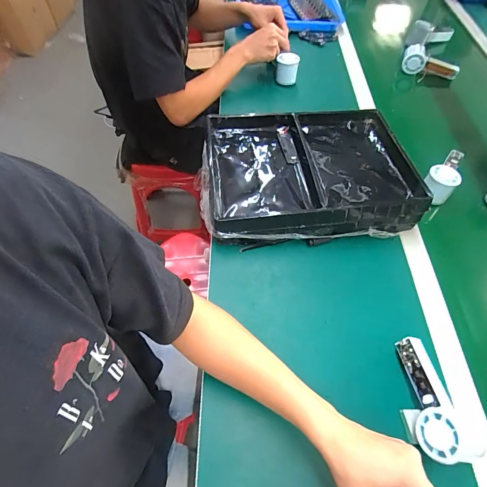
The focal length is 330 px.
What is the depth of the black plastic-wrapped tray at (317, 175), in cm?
64.4
